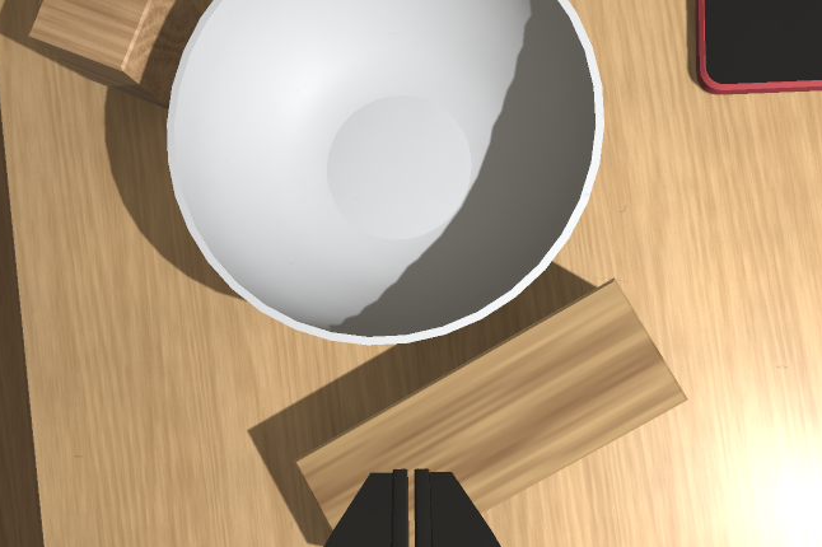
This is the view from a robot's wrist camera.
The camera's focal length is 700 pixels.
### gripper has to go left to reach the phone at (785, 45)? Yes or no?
no

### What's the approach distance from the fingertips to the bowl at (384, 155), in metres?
0.238 metres

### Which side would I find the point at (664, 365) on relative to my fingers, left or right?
right

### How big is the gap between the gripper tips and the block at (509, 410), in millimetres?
175 millimetres

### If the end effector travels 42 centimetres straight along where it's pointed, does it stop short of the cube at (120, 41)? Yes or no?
no

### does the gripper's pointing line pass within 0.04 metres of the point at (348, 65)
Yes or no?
yes

